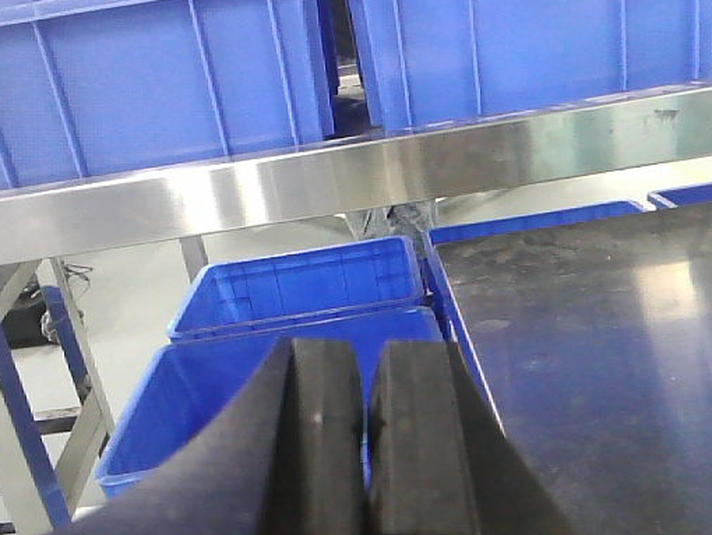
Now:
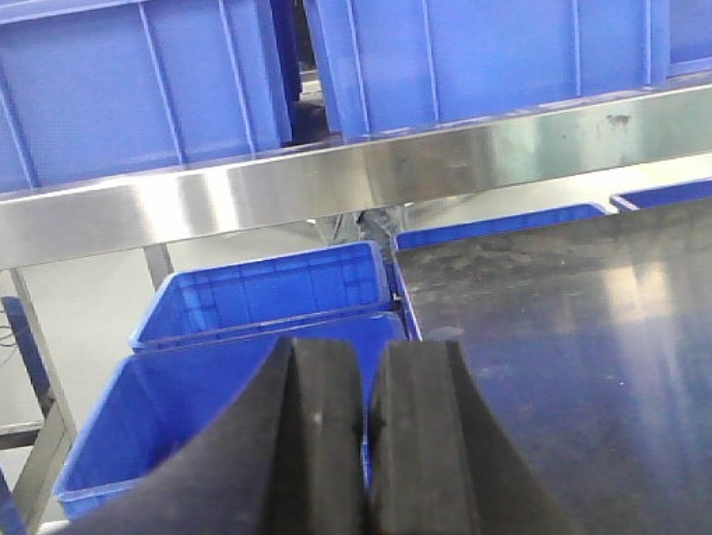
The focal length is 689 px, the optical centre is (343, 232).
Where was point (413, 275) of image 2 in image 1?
[456, 269]
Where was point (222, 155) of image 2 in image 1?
[266, 147]
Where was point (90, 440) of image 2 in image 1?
[129, 427]
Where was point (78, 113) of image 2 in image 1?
[127, 105]
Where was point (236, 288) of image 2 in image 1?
[269, 280]
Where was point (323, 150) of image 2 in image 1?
[364, 143]
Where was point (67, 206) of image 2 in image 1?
[116, 195]
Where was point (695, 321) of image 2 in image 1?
out of view
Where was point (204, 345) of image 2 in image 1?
[239, 336]
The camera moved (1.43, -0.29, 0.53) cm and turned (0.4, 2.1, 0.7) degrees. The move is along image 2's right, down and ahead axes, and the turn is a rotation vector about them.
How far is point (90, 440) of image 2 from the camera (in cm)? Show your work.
In image 1: (129, 427)
Lens distortion: small
Corrected for the turn = (129, 427) rotated by (-0.4, -2.1, -0.7) degrees = (103, 437)
Disparity in x = 103 - 90 = 13 px
Pixels from centre = 103 - 343 = -240 px
Depth = (focal length * move right - pixels from centre * move ahead) / disparity = (689 * 1.43 - (-240) * 0.53) / 13 = (985.27 - (-127.2)) / 13 = 1112.47 / 13 = 85.6 cm
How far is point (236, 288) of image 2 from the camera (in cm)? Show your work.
In image 1: (269, 280)
Lens distortion: small
Corrected for the turn = (269, 280) rotated by (-0.4, -2.1, -0.7) degrees = (244, 286)
Disparity in x = 244 - 236 = 8 px, too small to triangulate
Depth by eye: about 135.6 cm
